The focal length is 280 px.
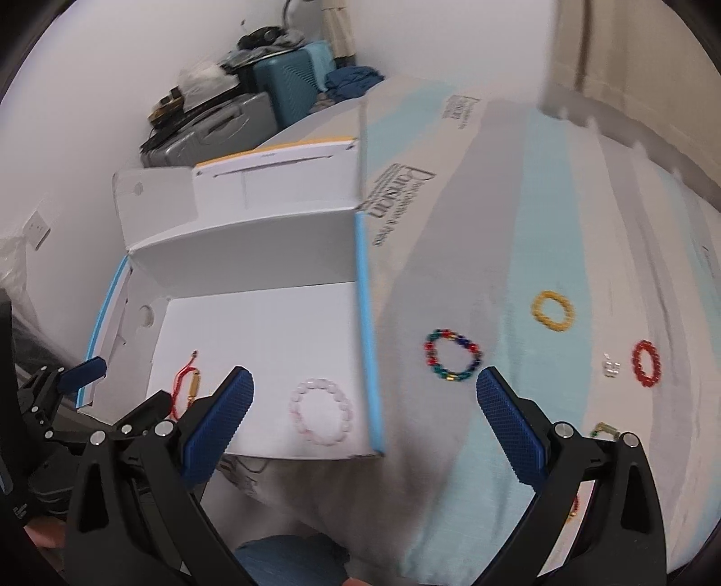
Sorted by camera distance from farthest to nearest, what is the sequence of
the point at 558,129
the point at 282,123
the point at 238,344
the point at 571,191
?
the point at 282,123, the point at 558,129, the point at 571,191, the point at 238,344

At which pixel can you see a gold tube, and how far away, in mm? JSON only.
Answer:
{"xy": [193, 384], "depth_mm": 294}

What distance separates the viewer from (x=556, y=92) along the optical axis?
676 millimetres

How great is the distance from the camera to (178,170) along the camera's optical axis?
40.3cm

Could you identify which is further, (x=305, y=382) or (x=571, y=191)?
(x=571, y=191)

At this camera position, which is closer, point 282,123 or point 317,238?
point 317,238

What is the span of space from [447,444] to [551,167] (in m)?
0.700

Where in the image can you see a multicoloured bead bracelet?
[453, 354]

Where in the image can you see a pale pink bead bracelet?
[322,413]

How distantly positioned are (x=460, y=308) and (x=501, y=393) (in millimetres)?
259

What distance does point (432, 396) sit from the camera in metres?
0.281

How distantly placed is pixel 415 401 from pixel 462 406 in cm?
5.2

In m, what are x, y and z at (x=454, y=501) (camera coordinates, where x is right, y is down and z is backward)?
(0.087, 0.209, -0.212)

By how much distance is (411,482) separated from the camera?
23.0cm

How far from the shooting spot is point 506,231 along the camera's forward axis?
0.422 meters

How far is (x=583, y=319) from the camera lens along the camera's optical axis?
0.311 meters

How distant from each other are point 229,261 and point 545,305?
432 mm

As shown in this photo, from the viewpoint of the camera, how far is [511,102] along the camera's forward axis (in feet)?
2.572

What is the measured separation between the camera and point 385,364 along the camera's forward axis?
1.006 ft

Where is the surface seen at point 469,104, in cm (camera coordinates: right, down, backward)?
(35.5, -66.4, -76.2)
